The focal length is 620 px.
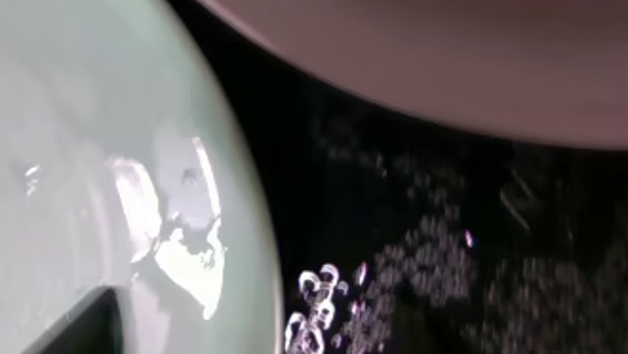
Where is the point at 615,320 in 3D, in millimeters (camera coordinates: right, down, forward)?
(57, 27, 129)

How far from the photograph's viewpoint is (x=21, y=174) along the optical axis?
126mm

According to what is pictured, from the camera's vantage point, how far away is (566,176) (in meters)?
0.122

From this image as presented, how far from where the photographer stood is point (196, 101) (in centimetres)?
11.4

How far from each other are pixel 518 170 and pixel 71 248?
93mm

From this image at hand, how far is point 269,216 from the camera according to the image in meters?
0.124

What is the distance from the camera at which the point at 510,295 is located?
13.0 centimetres

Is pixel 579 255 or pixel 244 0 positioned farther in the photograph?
pixel 579 255

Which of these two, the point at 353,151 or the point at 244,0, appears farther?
the point at 353,151

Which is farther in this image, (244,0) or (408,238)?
(408,238)

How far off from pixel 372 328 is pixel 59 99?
3.15 inches

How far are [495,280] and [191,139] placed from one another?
0.217ft

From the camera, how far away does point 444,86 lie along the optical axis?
0.105 m

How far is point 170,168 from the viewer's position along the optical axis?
0.398 feet

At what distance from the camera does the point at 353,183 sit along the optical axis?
12.7 centimetres

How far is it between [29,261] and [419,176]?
0.281 ft

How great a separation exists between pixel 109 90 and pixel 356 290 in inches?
2.56

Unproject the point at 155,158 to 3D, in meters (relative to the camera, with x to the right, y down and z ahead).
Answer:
(-0.032, -0.004, 0.121)

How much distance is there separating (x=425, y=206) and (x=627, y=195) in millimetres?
36

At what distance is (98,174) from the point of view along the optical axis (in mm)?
124

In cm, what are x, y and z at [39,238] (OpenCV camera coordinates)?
(-6.0, 1.4, 13.1)
